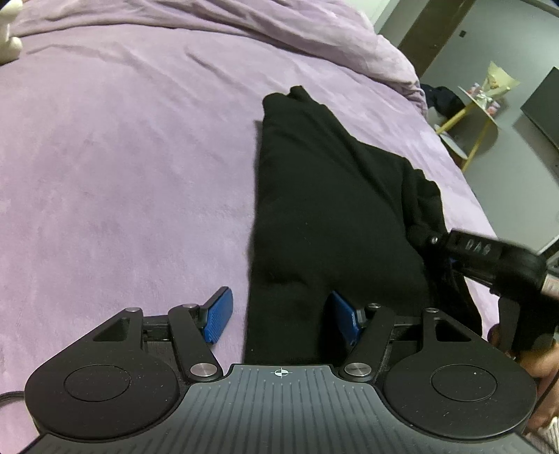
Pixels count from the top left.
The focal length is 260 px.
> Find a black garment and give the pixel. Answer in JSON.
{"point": [332, 217]}
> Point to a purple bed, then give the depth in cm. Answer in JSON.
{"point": [122, 157], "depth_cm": 19.7}
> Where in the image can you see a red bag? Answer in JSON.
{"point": null}
